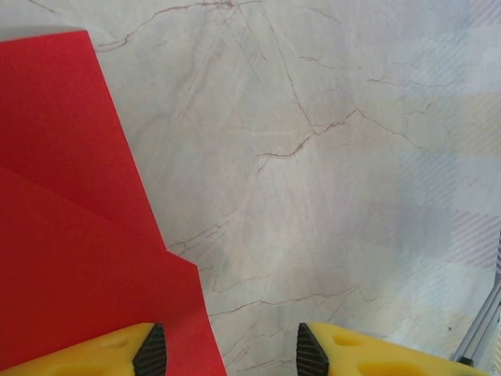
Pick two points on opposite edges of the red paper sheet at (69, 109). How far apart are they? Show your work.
Actual size ≈ 2.9 cm
Edge pixels: (33, 181), (96, 59)
Size in pixels = √((96 - 33)² + (181 - 59)²) = 137 px
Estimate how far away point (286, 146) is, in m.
0.128
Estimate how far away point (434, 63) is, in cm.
22.4
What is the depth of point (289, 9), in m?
0.120
